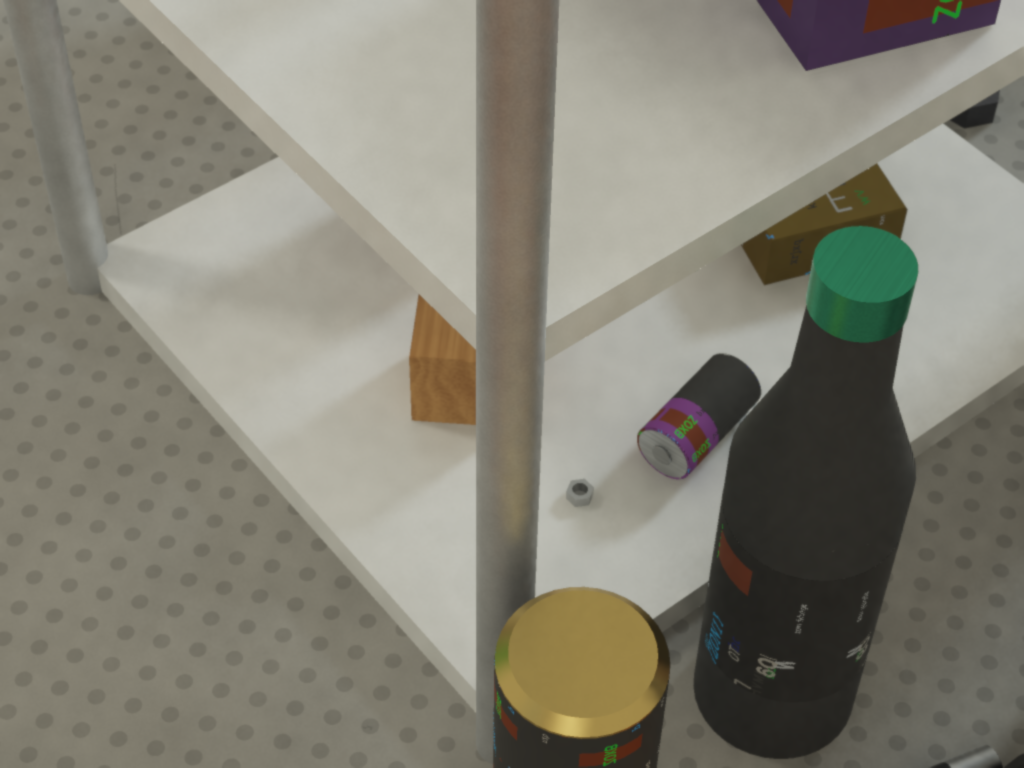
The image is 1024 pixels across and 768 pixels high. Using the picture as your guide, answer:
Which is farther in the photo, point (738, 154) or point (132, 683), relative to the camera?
point (132, 683)

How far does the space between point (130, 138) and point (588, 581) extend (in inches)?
13.04

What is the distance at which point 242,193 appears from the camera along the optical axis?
2.916 ft

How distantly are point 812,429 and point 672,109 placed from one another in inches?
4.33

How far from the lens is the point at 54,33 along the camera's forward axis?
2.498 ft

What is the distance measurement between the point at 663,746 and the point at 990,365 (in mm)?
225

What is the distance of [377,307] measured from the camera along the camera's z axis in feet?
2.776

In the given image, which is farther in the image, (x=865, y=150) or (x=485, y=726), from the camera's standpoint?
(x=485, y=726)

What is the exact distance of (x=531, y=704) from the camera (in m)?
0.587

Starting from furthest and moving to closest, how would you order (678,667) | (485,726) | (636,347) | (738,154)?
(636,347) > (678,667) > (485,726) > (738,154)

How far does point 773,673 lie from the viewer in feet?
2.244

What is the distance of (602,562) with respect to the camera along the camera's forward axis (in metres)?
0.763

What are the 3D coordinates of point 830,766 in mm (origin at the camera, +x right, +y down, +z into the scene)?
(116, 139, 725)

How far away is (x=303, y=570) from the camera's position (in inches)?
30.60

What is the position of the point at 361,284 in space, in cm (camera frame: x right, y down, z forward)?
(-6.5, -4.3, 85.4)

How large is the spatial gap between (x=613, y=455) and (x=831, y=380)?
218mm

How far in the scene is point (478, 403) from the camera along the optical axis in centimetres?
57.3
